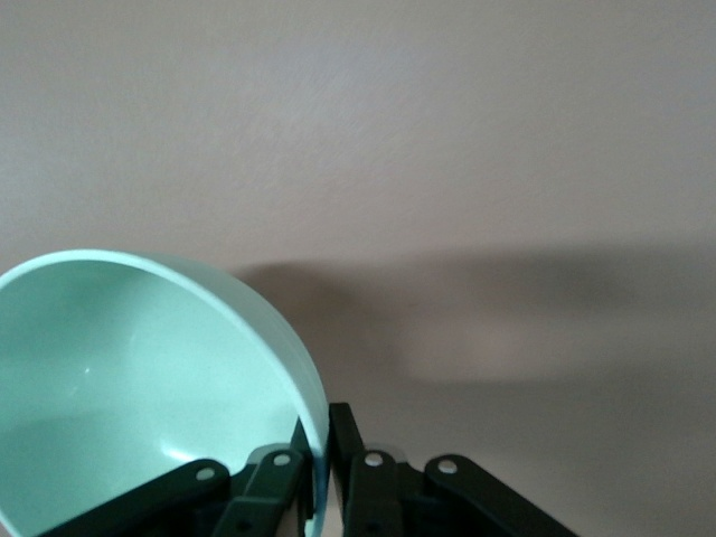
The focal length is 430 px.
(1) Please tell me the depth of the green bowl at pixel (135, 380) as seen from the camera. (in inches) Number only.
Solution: 7.3
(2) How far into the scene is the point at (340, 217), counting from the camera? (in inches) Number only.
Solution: 7.9
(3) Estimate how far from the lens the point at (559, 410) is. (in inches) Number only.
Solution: 7.8
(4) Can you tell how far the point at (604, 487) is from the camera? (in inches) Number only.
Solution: 7.9
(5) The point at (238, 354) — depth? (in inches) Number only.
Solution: 7.1
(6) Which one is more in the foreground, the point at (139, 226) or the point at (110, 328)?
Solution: point at (110, 328)
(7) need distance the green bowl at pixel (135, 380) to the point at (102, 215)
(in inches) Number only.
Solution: 3.7
